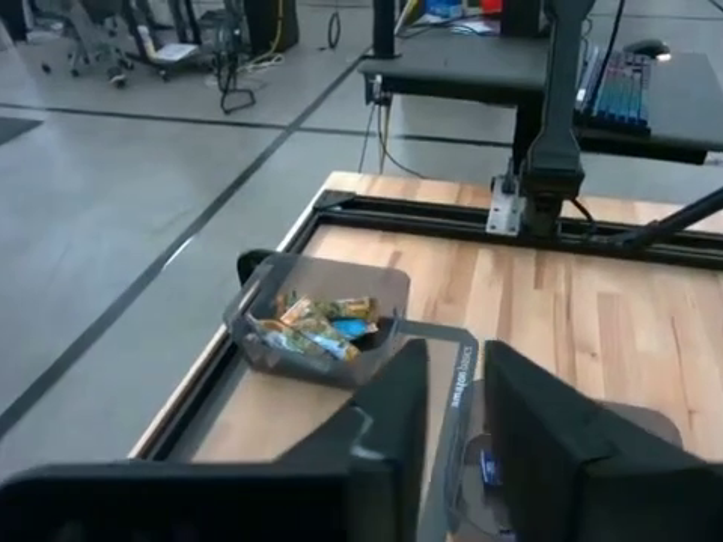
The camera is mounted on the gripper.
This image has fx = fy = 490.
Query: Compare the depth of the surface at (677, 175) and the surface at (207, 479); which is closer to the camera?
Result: It looks like the surface at (207, 479) is nearer.
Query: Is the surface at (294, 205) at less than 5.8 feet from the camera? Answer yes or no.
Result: no
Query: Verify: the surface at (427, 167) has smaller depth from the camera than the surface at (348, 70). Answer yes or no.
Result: yes
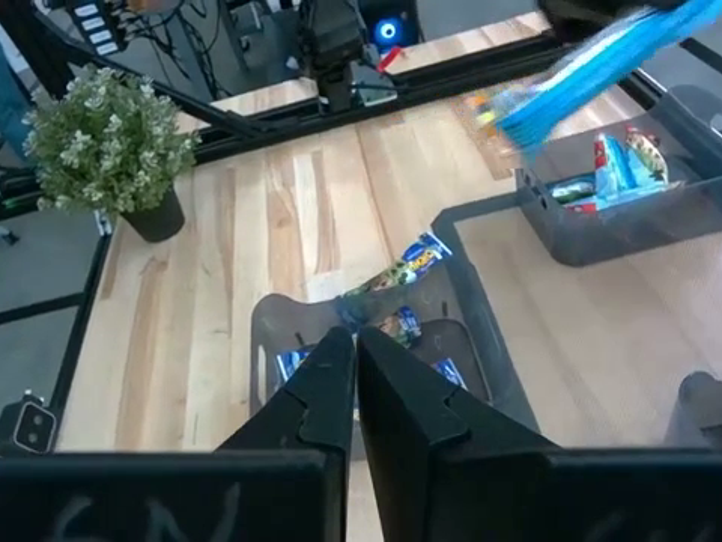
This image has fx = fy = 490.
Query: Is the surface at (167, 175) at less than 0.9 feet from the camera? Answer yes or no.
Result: no
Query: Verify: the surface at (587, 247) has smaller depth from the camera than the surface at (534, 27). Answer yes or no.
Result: yes
